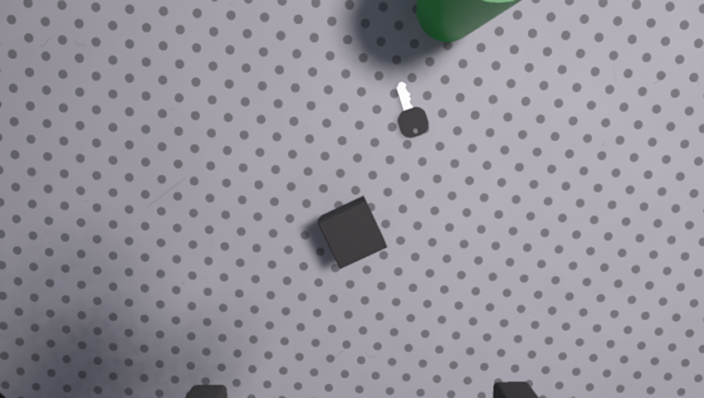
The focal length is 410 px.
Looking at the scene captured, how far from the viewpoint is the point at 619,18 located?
1.020 feet

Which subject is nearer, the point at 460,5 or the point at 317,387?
the point at 460,5

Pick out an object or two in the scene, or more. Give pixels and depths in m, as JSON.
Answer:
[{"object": "key", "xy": [411, 115], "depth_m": 0.315}, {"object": "cube", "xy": [351, 232], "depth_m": 0.289}]

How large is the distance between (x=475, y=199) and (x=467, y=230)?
2.5cm

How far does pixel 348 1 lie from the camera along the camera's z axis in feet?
1.015

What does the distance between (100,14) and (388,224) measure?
0.269 metres

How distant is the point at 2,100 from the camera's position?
1.038 ft

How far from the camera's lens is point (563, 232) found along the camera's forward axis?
327 mm

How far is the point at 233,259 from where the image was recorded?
32.9 cm

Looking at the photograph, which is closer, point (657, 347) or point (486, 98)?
point (486, 98)

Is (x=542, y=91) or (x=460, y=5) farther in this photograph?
(x=542, y=91)

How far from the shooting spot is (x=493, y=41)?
1.025 feet

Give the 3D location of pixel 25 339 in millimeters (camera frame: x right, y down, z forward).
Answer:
(-265, 114, 336)

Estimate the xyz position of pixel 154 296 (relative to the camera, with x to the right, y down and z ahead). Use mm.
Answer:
(-159, 78, 332)

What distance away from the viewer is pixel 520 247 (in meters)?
0.329

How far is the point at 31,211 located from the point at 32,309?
0.081 meters

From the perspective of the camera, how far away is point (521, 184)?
324 mm

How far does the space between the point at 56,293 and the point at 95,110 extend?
5.92 inches
